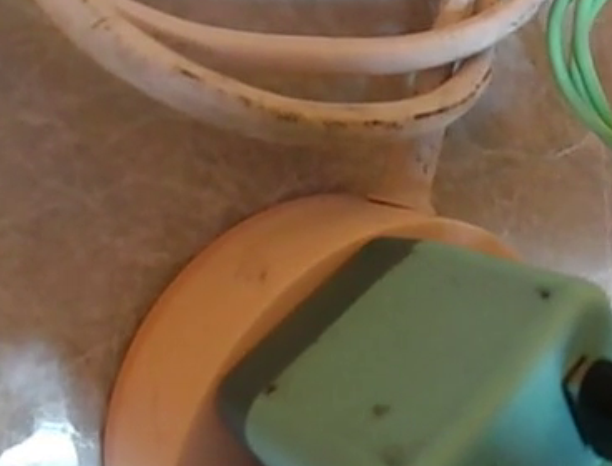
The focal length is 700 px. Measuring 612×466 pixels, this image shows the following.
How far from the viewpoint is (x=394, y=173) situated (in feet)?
0.503

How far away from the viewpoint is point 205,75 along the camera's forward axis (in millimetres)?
106

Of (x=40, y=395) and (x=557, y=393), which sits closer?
(x=557, y=393)

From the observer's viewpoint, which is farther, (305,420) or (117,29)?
(117,29)

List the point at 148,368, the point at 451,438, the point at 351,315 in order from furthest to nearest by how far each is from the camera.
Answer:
the point at 148,368 > the point at 351,315 > the point at 451,438

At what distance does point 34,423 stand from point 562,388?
0.090 m

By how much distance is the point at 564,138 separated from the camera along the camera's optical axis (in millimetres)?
187

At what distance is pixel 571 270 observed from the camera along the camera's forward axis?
20.1 centimetres

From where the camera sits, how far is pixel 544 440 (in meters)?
0.074

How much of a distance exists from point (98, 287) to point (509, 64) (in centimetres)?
11.3

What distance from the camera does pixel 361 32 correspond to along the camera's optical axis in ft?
0.463

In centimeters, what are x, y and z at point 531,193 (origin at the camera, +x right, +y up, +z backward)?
(6.1, 1.1, -18.3)

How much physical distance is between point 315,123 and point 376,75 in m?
0.038

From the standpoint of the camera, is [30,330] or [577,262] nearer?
[30,330]

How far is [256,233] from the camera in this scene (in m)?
0.123

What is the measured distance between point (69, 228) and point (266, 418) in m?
0.052

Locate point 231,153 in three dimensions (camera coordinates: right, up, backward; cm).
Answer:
(-1.4, 1.5, -13.0)

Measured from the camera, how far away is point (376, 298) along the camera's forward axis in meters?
0.092

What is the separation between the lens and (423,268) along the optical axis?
3.63 inches

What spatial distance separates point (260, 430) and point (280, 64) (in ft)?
0.227

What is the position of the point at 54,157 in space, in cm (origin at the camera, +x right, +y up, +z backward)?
(-4.2, 1.3, -11.1)

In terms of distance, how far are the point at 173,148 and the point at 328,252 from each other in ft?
0.124

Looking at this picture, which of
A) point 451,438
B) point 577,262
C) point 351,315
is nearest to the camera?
point 451,438
